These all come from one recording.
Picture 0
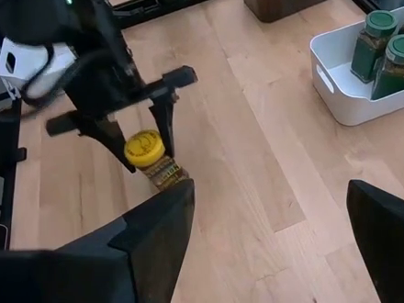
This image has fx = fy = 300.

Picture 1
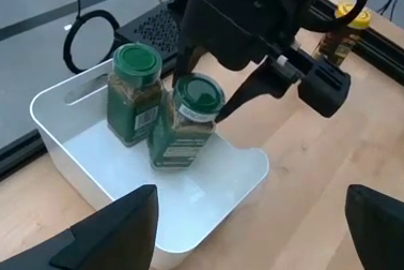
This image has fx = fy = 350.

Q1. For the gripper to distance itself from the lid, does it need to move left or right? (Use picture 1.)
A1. Right.

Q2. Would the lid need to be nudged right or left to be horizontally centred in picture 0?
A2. Left.

